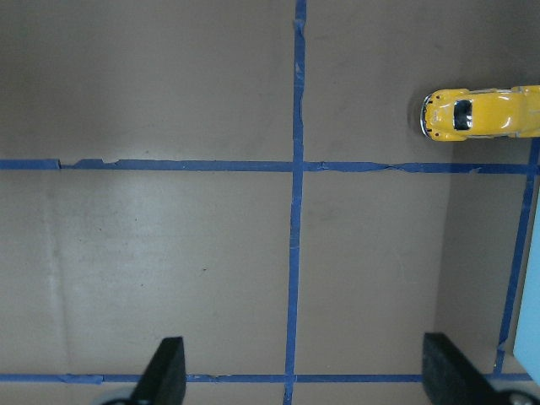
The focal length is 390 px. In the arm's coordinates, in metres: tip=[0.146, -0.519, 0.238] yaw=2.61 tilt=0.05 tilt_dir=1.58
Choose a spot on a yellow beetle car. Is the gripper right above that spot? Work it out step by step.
Yellow beetle car: pixel (460, 114)
Spot straight below the gripper: (277, 222)
Error right in the image: about 0.165 m
Error up in the image: about 0.102 m
Image right, in the arm's axes = (cos(yaw), sin(yaw)) = (cos(2.61), sin(2.61)) = (-0.862, 0.507)
Image up, in the arm's axes = (-sin(yaw), cos(yaw)) = (-0.507, -0.862)
Move = error right * image right + error up * image up = 0.165 * (-0.862, 0.507) + 0.102 * (-0.507, -0.862) = (-0.194, -0.004) m
Target = tip + move = (0.146, -0.519) + (-0.194, -0.004) = (-0.048, -0.523) m
Length of the move = sqrt((-0.194)^2 + (-0.004)^2) = 0.194 m
Lined up (within 0.02 m)? 0.194 >= 0.02, so no
